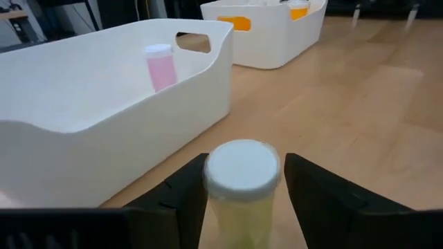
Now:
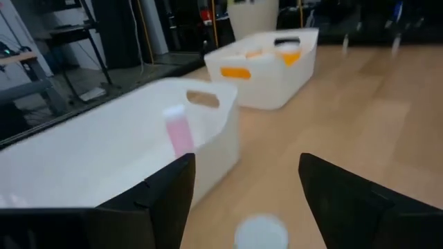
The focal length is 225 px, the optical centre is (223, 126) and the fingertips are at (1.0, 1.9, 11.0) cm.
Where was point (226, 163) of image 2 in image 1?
[216, 112]
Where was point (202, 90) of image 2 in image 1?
[193, 31]
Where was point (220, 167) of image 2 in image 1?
[207, 113]
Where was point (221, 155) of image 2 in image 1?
[208, 99]
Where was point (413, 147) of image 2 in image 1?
[426, 111]
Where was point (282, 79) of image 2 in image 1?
[284, 35]
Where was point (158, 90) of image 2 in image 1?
[145, 27]
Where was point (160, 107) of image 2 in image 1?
[144, 45]
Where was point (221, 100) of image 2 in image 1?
[212, 41]
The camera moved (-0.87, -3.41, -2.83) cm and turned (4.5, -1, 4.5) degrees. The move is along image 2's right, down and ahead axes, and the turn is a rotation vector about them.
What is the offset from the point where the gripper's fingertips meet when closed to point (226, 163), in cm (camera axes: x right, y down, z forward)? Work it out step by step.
Same point in image 1: (216, 112)
Lens distortion: small
Corrected for the turn = (216, 112) rotated by (-4.5, 1, -4.5) degrees = (220, 130)
Parallax in y = 130 - 163 = -33 px
Pixels from centre = 130 - 126 = 4 px
Depth = (focal length * move down - pixels from centre * move ahead) / parallax = (225 * (-3.41) - 4 * (-2.83)) / (-33) = (-767.25 - (-11.32)) / (-33) = -755.93 / (-33) = 22.9 cm
Right of the camera = (x - centre x) * depth / focal length = (226 - 223) * 22.9 / 225 = 0.3 cm
Down from the camera = (y - centre y) * depth / focal length = (163 - 126) * 22.9 / 225 = 3.8 cm
From the fingertips = (right, down, depth) - fingertips = (0.3, 3.8, 22.9) - (1.0, 1.9, 11.0) = (-0.7, 1.9, 11.9) cm
Between the fingers? no
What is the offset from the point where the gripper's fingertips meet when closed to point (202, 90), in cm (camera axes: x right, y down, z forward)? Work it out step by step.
Same point in image 1: (193, 31)
Lens distortion: small
Corrected for the turn = (193, 31) rotated by (-4.5, 1, -4.5) degrees = (191, 54)
Parallax in y = 54 - 90 = -36 px
Pixels from centre = 54 - 126 = -72 px
Depth = (focal length * move down - pixels from centre * move ahead) / parallax = (225 * (-3.41) - (-72) * (-2.83)) / (-36) = (-767.25 - 203.76) / (-36) = -971.01 / (-36) = 27.0 cm
Right of the camera = (x - centre x) * depth / focal length = (202 - 223) * 27.0 / 225 = -2.5 cm
Down from the camera = (y - centre y) * depth / focal length = (90 - 126) * 27.0 / 225 = -4.3 cm
From the fingertips = (right, down, depth) - fingertips = (-2.5, -4.3, 27.0) - (1.0, 1.9, 11.0) = (-3.5, -6.2, 16.0) cm
Between the fingers? no
